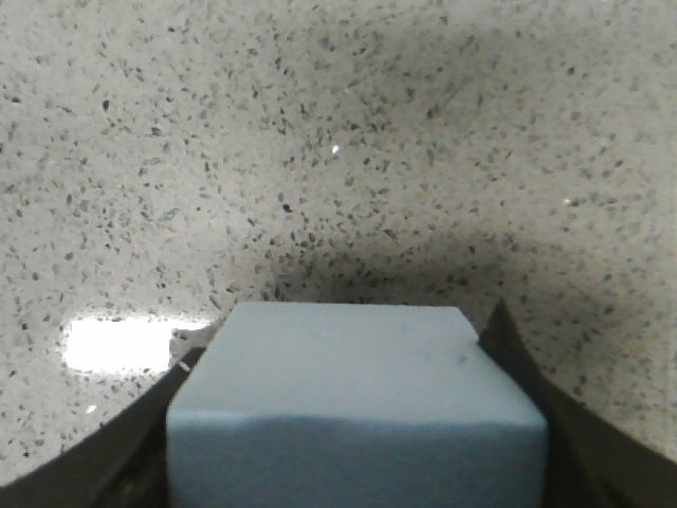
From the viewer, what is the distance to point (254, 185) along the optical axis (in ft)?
0.513

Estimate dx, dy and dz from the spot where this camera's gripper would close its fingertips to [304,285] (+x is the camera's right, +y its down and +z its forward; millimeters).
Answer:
(-12, -19, 40)

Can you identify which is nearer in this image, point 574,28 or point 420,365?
point 420,365

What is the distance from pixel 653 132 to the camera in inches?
6.27

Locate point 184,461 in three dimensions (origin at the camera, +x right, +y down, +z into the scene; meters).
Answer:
(-0.024, 0.035, 0.084)

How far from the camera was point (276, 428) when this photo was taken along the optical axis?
0.087 m

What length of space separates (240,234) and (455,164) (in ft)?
0.223

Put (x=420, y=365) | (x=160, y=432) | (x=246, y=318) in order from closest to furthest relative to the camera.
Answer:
(x=160, y=432) < (x=420, y=365) < (x=246, y=318)

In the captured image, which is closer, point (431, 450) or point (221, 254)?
point (431, 450)

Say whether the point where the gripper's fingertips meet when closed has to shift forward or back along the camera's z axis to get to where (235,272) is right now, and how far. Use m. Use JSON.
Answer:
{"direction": "forward", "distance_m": 0.040}

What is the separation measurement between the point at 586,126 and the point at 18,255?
0.174 metres

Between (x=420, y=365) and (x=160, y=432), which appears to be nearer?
(x=160, y=432)

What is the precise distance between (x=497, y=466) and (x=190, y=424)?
50 millimetres

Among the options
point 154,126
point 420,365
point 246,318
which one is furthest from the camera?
point 154,126

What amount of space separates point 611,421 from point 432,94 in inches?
4.48

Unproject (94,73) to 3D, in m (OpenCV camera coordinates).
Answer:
(-0.071, -0.050, 0.155)

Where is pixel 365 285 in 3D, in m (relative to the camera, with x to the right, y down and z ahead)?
(0.009, 0.013, 0.157)

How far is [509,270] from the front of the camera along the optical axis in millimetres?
159

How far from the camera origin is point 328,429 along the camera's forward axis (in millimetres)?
87

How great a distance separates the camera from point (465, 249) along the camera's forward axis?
0.158 m

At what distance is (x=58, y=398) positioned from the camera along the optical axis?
0.156 meters

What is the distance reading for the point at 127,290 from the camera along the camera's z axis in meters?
0.156

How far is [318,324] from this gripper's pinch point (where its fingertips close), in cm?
1.5

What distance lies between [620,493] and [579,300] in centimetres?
10.7

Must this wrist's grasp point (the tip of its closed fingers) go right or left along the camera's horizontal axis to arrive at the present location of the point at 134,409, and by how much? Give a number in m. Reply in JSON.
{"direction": "left", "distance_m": 0.037}

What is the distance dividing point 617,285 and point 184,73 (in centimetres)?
14.5

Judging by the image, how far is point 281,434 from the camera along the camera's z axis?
0.087m
